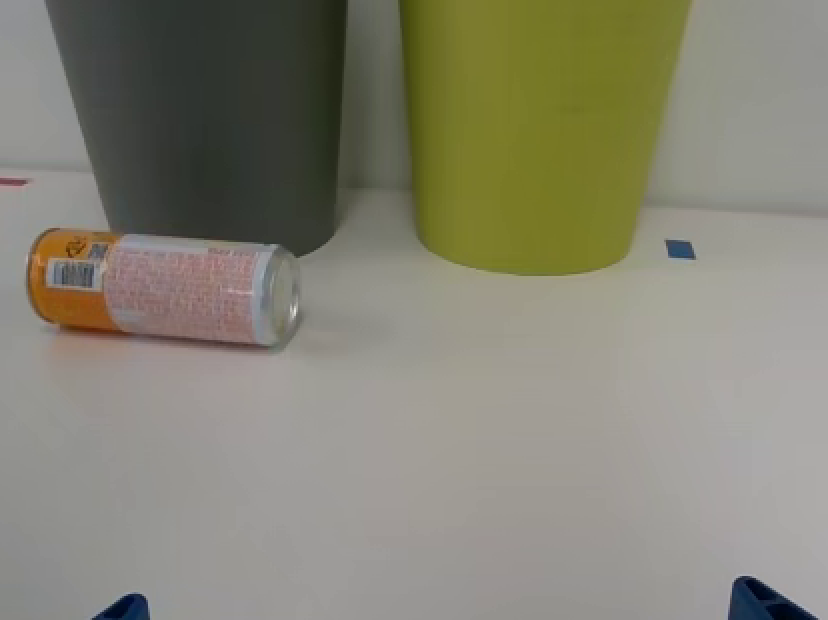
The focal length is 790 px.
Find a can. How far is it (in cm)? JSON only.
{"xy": [133, 285], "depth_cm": 39.5}
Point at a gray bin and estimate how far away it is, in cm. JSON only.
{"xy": [203, 45], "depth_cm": 43.4}
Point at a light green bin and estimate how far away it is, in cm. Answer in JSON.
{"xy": [543, 45], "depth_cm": 43.9}
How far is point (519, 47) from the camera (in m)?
0.44
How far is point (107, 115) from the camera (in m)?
0.47
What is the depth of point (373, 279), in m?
0.51
